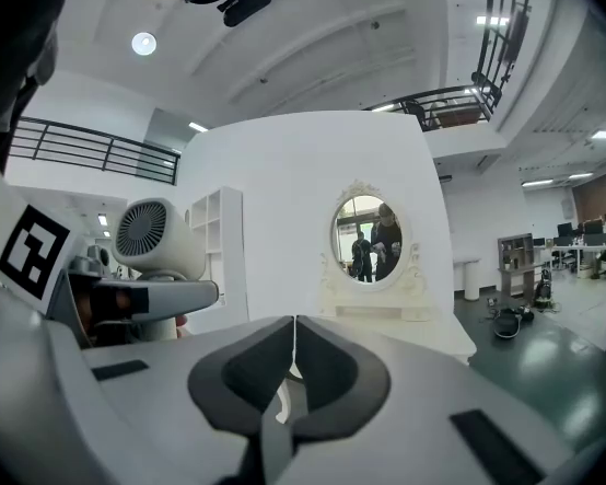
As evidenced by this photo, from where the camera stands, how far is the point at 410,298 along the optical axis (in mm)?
841

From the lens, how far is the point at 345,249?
1.091 m

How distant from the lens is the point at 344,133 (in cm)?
109.4

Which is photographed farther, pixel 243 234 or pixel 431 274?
pixel 243 234

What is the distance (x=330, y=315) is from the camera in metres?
1.094

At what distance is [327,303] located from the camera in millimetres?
1111

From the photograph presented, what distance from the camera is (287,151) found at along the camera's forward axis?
4.510 feet

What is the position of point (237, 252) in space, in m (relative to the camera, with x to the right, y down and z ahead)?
(-0.650, 0.101, 1.582)

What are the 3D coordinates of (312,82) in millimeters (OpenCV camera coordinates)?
(290, -4613, 3600)

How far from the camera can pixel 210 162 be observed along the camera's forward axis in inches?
85.71

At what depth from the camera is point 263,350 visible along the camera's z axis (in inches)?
2.93

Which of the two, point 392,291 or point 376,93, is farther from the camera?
point 376,93

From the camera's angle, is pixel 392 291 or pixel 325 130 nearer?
pixel 392 291

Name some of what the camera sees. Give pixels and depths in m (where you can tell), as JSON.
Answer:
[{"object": "hair dryer", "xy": [158, 239], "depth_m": 0.112}, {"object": "oval mirror", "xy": [371, 239]}]

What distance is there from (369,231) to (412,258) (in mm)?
312

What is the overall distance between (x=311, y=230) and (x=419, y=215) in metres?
0.724

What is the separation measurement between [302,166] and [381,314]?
47.52 inches

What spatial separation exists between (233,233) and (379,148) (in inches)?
57.35
